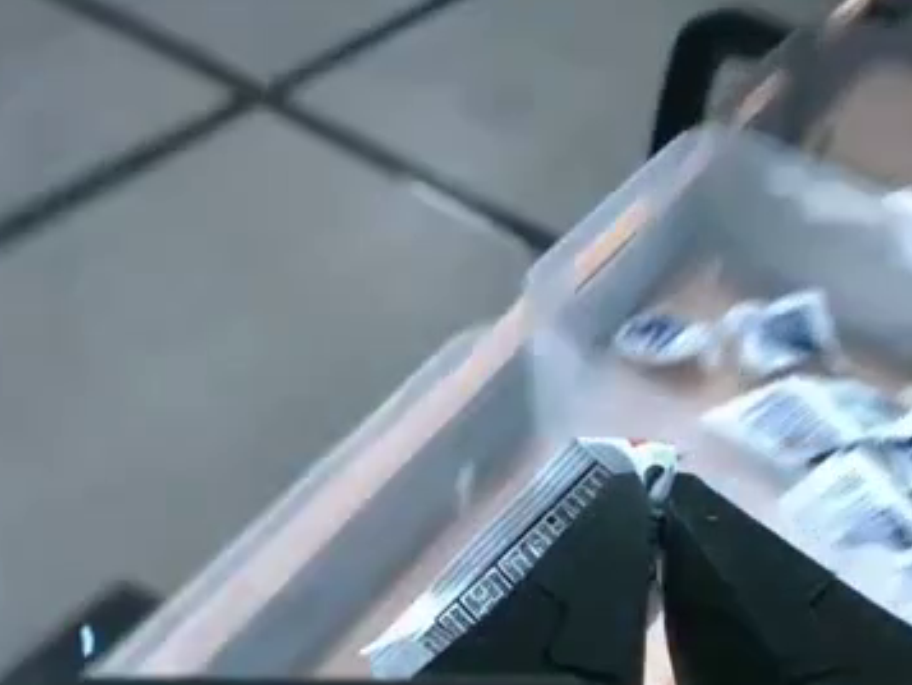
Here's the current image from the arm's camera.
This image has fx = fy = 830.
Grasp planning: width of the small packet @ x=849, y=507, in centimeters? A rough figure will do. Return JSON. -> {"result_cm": 4}
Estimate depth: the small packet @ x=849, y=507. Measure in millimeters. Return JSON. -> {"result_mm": 304}
